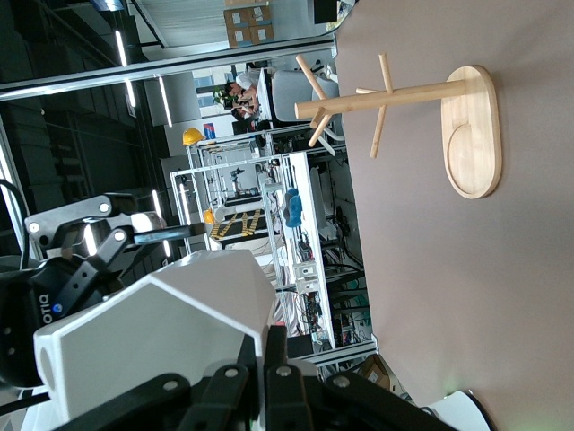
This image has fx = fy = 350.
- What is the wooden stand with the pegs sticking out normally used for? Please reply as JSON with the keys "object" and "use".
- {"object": "wooden peg stand", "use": "hanging mugs or similar small items"}
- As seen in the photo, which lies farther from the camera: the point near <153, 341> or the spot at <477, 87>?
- The spot at <477, 87> sits farther back.
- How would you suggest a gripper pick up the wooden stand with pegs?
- Grip it gently around the central post, clear of the pegs, and keep it upright.
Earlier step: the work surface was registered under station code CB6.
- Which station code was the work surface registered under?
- The work surface was registered under station code CB6.
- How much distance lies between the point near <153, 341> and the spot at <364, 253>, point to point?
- 117.5 cm or so.
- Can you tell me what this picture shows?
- A sideways view from a robot shows a wooden stand with pegs on a plain brownish surface, with black and white robot parts in front and a cluttered workshop behind.
